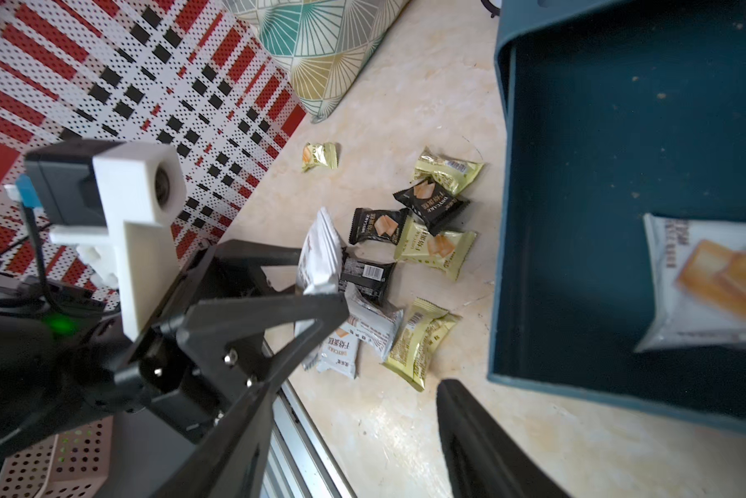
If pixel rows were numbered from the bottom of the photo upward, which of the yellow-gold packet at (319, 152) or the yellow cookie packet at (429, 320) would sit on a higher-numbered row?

The yellow-gold packet

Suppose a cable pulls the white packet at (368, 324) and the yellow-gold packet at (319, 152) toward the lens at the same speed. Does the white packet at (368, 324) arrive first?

Yes

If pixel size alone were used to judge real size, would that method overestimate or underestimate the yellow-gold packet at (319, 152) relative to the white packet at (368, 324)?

Underestimate

